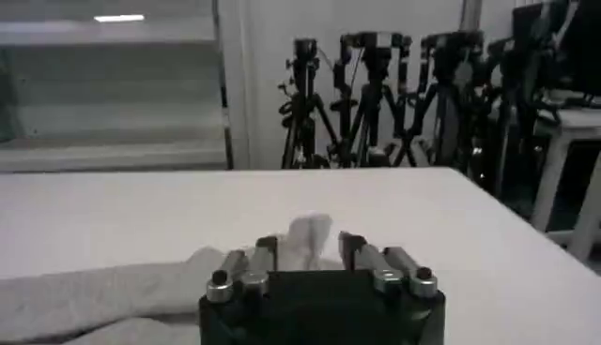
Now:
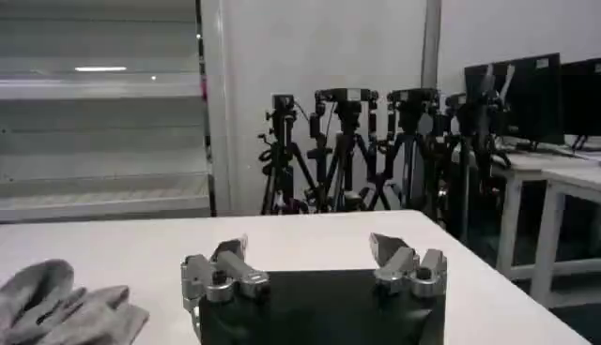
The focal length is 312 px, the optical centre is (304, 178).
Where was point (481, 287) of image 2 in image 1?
[531, 260]
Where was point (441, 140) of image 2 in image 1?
[480, 93]
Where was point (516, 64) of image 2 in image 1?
[579, 1]
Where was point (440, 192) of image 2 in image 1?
[475, 150]
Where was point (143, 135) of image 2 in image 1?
[158, 85]
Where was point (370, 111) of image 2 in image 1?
[401, 59]
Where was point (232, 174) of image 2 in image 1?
[251, 128]
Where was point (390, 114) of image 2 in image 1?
[423, 63]
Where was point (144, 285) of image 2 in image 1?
[148, 242]
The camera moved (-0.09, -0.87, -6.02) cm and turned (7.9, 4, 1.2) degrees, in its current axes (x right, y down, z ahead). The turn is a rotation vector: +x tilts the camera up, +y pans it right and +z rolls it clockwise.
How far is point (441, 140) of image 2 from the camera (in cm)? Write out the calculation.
In image 1: (480, 93)
Lens distortion: small
With the camera's turn undone = (480, 93) rotated by (-7.9, -4, -1.2) degrees = (447, 137)
Shift in x = 447 - 441 = 6 px, too small to triangulate
Estimated depth ~ 126.0 cm
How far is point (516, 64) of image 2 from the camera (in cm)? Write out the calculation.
In image 1: (579, 1)
Lens distortion: small
With the camera's turn undone = (579, 1) rotated by (-7.9, -4, -1.2) degrees = (524, 57)
Shift in x = 524 - 516 = 8 px, too small to triangulate
Estimated depth ~ 135.2 cm
